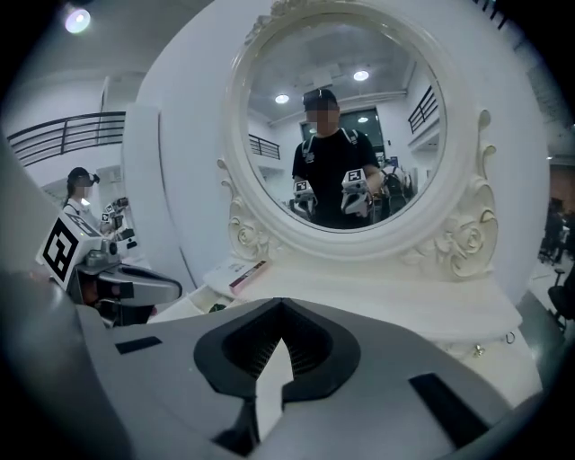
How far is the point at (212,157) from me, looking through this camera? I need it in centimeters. About 41.9 cm
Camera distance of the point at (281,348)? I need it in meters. About 0.226 m
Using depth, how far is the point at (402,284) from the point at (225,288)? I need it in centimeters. About 38.8 cm
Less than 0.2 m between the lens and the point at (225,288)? No
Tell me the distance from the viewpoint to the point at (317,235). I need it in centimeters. About 27.7 cm
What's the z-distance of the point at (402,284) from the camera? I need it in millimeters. About 212 mm
